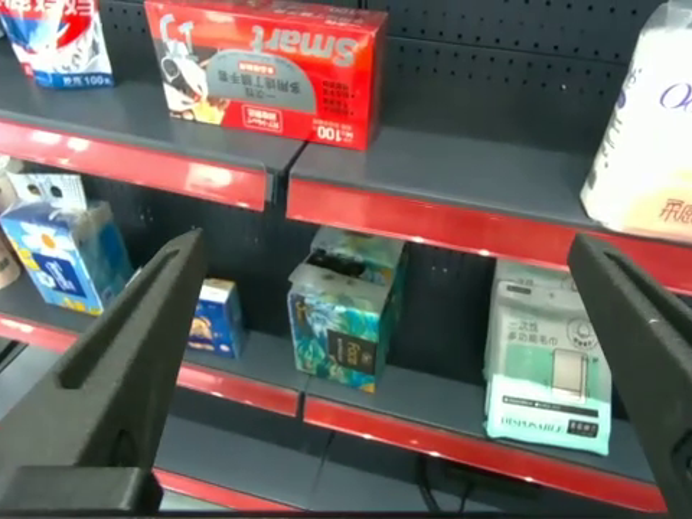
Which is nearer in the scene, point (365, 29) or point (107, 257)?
point (365, 29)

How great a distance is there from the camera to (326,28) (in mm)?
433

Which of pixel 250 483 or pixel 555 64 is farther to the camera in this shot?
pixel 250 483

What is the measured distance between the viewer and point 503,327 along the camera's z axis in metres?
0.685

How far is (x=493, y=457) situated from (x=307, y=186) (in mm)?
473

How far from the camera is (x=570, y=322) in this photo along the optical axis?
67.9 cm

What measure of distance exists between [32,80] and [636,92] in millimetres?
650

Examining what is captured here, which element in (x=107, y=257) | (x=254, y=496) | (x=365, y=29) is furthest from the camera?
(x=254, y=496)

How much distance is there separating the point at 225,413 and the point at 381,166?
0.734 metres

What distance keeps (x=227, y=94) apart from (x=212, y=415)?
72.5cm

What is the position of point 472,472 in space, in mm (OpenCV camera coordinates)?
(250, 421, 928)

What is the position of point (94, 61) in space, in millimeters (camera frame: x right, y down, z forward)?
(-294, -232, 562)

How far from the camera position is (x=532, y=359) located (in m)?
0.669

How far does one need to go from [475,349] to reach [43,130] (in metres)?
0.652

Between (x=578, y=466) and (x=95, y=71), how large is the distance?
800 mm

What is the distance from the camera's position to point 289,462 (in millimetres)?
941

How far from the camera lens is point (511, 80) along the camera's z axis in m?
0.609

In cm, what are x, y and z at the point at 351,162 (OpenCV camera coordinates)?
(0.5, -9.7, 47.6)

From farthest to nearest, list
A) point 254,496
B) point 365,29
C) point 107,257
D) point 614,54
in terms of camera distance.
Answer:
point 254,496 > point 107,257 > point 614,54 > point 365,29

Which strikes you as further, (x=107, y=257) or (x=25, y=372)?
(x=25, y=372)

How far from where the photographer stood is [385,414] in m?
0.676

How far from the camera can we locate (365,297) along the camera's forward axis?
607 millimetres

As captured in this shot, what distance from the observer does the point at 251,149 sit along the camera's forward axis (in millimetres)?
484
